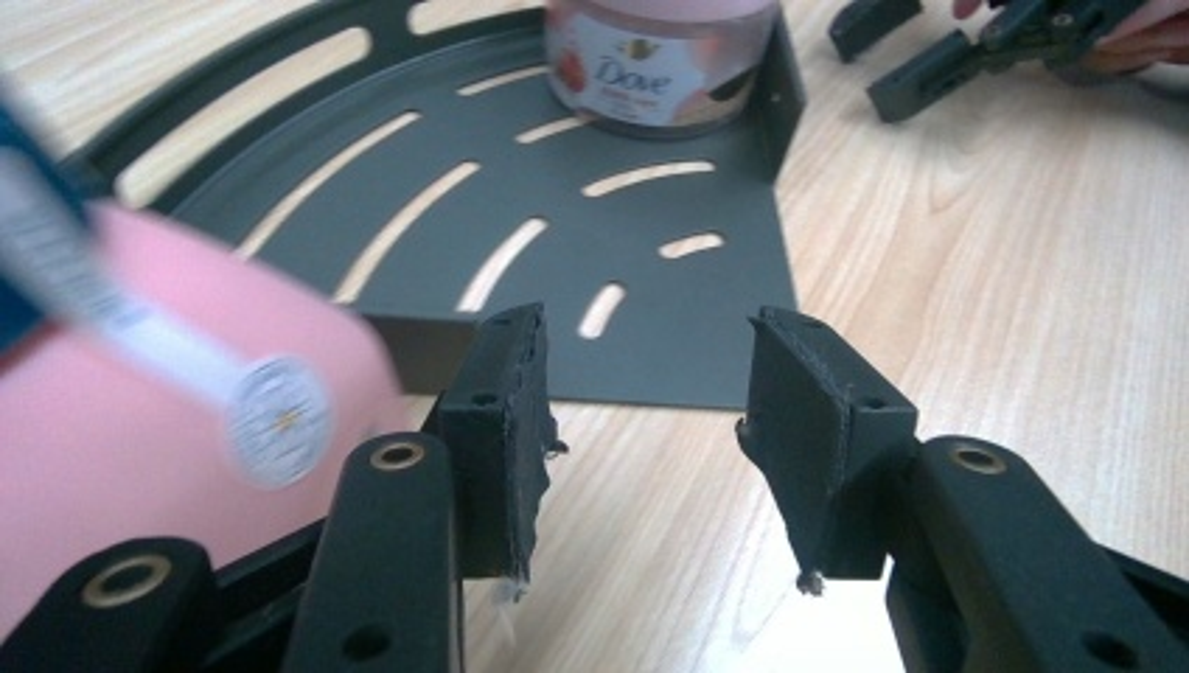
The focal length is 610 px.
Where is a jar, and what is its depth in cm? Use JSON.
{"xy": [660, 65], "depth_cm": 22.5}
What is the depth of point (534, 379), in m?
0.093
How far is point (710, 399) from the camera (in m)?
0.186
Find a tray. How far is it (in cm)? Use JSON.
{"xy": [702, 301], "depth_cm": 20.7}
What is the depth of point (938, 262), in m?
0.229
